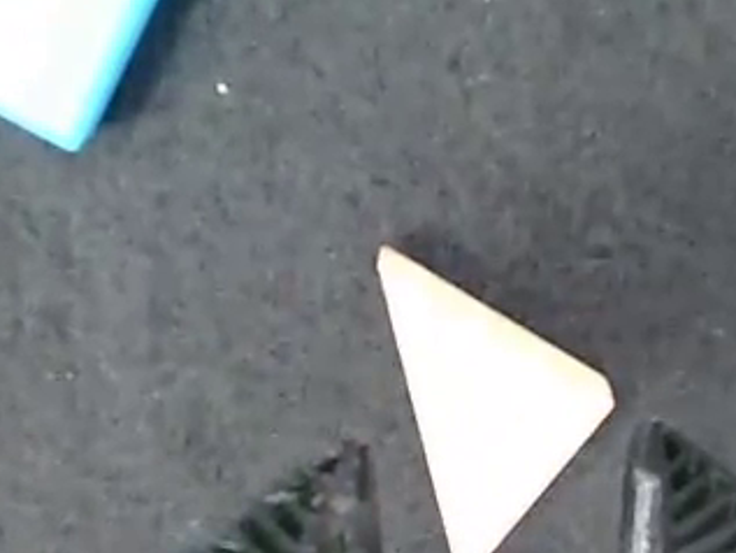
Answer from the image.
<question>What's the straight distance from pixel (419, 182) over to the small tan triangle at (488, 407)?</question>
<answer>Roughly 0.030 m.</answer>
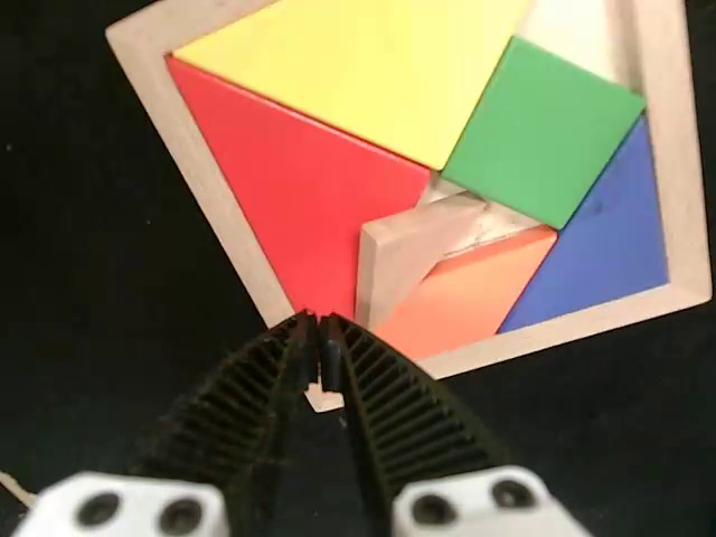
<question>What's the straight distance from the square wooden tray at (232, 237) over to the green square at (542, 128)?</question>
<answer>Roughly 0.083 m.</answer>
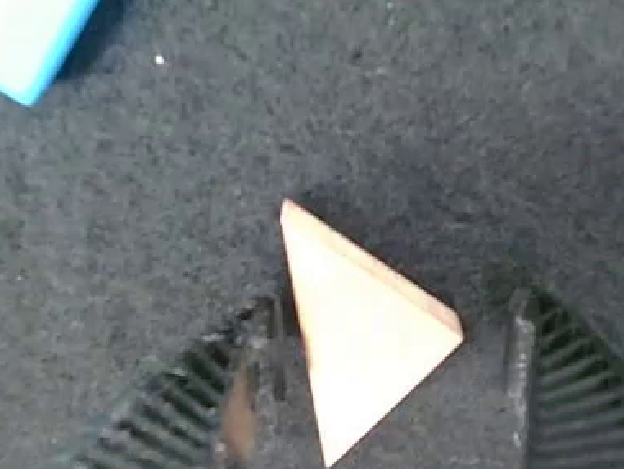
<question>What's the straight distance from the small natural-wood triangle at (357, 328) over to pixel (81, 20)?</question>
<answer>Roughly 0.062 m.</answer>
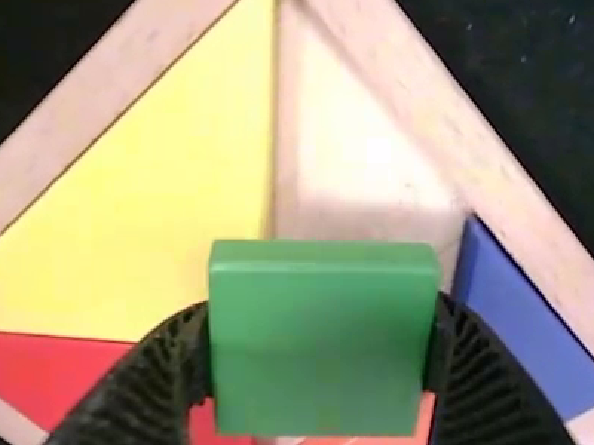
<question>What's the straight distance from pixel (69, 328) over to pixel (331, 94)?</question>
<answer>Roughly 0.069 m.</answer>
